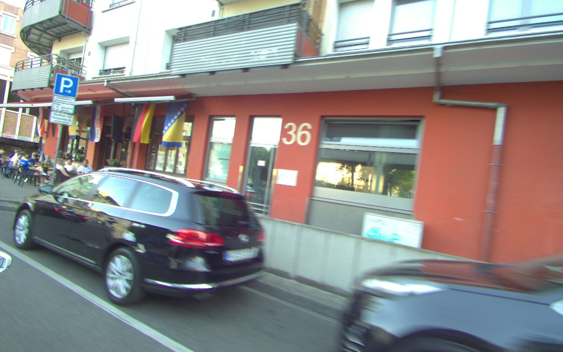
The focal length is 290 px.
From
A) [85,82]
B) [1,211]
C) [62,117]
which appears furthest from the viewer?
[85,82]

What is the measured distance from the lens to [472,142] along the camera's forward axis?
5.75 metres

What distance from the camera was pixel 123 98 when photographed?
37.1ft

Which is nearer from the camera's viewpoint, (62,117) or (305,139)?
(305,139)

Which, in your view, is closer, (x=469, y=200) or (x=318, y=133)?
(x=469, y=200)

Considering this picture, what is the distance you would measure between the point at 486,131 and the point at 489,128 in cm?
8

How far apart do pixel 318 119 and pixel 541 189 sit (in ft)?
15.3

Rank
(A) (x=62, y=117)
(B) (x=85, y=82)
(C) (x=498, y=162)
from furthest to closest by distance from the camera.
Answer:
1. (B) (x=85, y=82)
2. (A) (x=62, y=117)
3. (C) (x=498, y=162)

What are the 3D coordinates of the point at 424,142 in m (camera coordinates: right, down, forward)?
(3.02, -0.85, 6.18)

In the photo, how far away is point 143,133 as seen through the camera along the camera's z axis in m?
10.3

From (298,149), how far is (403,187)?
2.73 metres

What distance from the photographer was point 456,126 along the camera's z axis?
5907mm

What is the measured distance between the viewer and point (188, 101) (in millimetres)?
9494

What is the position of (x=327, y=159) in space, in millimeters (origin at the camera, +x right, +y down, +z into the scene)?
(1370, -716, 8815)

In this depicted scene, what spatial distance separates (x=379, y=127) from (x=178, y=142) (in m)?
6.56

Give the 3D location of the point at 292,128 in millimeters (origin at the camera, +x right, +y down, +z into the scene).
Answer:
(257, -1425, 7759)

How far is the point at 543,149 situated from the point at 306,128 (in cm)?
476

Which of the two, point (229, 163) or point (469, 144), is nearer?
point (469, 144)

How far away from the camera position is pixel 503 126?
541cm

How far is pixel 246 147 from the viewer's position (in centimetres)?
849

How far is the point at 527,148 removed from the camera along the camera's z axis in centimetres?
532

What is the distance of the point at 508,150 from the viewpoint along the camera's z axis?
546 centimetres

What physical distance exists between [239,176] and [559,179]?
23.1 feet
